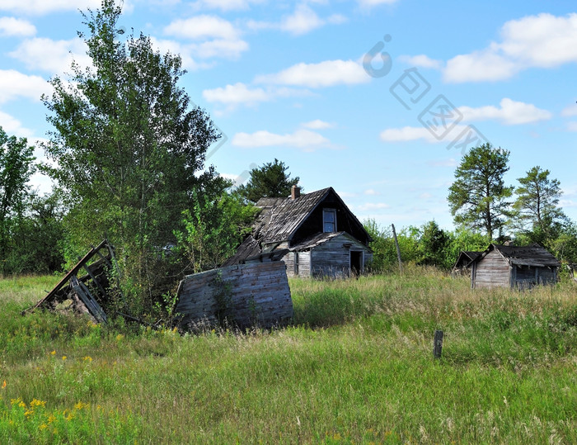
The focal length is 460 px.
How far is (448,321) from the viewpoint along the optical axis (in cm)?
1128

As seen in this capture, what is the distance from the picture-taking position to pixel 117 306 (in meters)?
13.6

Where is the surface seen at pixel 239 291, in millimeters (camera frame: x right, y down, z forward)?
(-1462, 2064, 13758)

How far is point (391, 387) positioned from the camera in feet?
21.4

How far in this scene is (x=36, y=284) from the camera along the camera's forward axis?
25.2m

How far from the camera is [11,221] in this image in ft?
120

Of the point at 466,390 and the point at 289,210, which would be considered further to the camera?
the point at 289,210

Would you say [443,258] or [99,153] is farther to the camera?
[443,258]

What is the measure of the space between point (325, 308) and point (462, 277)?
1346 centimetres

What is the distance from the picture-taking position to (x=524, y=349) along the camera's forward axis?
8672 millimetres

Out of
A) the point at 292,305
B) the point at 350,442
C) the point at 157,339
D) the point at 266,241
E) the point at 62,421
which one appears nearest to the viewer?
the point at 350,442

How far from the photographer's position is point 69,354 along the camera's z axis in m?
10.1

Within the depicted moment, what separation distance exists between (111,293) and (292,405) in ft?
33.2

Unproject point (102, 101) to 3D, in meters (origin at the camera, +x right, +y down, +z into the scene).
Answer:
(-6.96, -4.54, 17.28)

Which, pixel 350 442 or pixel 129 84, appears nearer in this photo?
pixel 350 442

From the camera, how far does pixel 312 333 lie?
36.2 ft

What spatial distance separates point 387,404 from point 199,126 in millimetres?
19025

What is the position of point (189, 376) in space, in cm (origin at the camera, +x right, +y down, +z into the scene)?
(-158, 245, 734)

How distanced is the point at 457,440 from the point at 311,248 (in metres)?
25.9

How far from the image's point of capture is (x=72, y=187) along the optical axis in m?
17.0

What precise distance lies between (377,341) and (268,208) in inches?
1535

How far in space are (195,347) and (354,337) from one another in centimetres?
349

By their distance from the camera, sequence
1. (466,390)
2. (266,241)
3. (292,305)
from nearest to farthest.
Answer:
(466,390) < (292,305) < (266,241)
